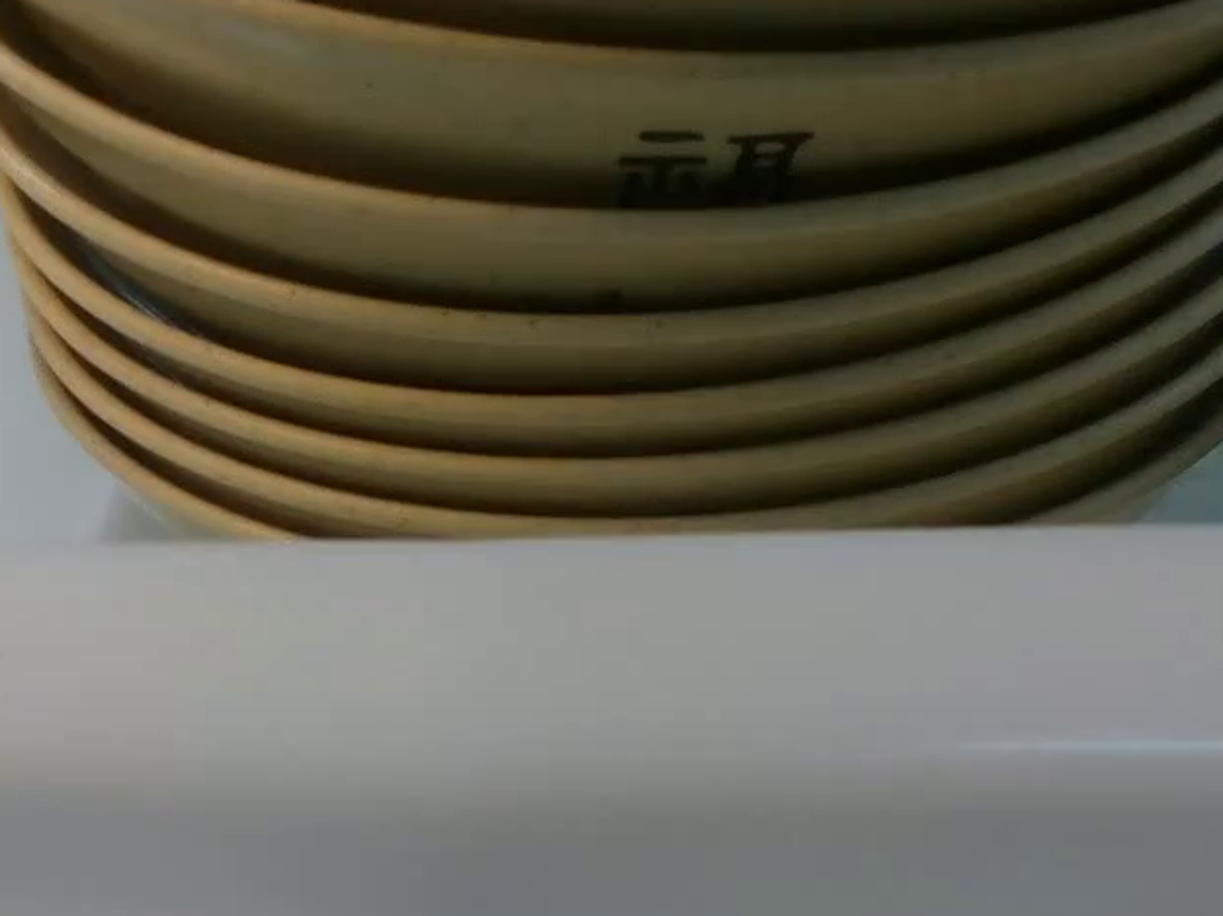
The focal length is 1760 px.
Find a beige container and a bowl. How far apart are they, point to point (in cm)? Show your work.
Beige container: at (313, 229), depth ≈ 20.6 cm
Bowl: at (356, 96), depth ≈ 19.2 cm
Offset in the image plane ≈ 1.3 cm
Depth offset = 20.6 - 19.2 = 1.4 cm
Distance = sqrt(offset in the image plane^2 + depth offset^2) = sqrt(1.3^2 + 1.4^2) = 1.9 cm
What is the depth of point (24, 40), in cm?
21.1
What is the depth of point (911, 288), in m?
0.21
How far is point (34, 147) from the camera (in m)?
0.22
